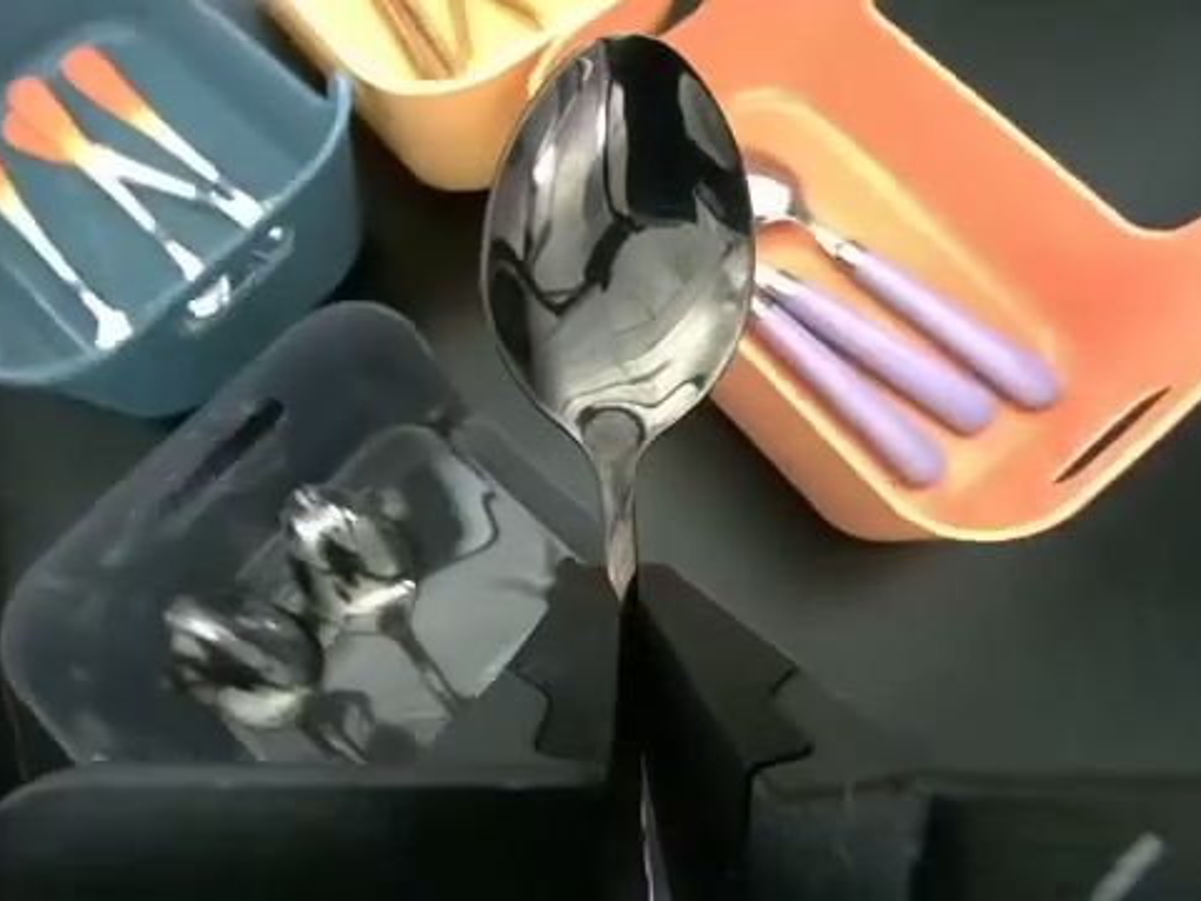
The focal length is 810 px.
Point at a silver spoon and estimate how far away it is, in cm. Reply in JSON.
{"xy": [624, 229], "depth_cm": 11.0}
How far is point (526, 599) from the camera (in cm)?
28.3
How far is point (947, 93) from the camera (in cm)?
28.1
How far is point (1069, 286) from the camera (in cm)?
28.5
